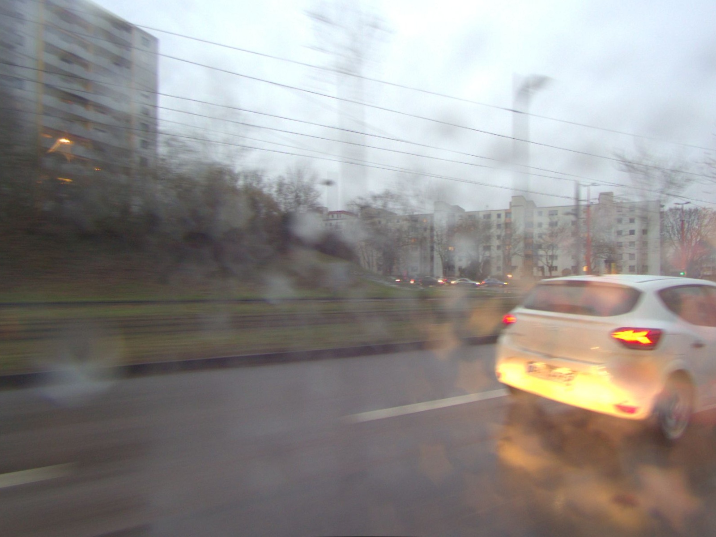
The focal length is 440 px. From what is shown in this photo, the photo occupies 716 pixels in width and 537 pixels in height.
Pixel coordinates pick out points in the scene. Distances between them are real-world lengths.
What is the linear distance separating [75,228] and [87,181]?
445 cm

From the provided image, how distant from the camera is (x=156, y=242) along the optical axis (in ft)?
115

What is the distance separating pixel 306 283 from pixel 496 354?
3243 centimetres

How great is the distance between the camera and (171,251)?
3430 cm

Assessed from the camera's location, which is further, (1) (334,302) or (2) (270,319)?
(1) (334,302)

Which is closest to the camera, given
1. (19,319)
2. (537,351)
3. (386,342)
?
(537,351)

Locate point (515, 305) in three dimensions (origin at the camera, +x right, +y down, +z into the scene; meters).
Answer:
(1.47, 0.33, 4.08)

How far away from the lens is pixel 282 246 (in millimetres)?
43313

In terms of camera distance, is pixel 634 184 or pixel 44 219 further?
pixel 44 219

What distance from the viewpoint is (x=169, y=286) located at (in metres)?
29.6

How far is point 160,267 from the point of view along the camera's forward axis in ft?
98.6

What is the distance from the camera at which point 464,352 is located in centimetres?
427

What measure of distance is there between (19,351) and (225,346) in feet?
9.76

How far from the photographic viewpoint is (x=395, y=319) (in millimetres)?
12155

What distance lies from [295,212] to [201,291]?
56.4 ft

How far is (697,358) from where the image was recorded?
3999mm

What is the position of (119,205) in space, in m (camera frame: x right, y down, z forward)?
(-19.93, -5.05, 37.40)

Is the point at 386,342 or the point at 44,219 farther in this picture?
the point at 44,219

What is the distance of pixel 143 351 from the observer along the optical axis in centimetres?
701

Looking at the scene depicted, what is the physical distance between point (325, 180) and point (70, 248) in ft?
66.0

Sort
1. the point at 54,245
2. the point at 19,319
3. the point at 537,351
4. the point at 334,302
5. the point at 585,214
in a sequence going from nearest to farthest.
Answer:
the point at 537,351
the point at 19,319
the point at 334,302
the point at 54,245
the point at 585,214

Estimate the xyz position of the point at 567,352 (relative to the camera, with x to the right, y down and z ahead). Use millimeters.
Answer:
(1678, 650, 3489)

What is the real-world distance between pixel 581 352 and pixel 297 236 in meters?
45.6
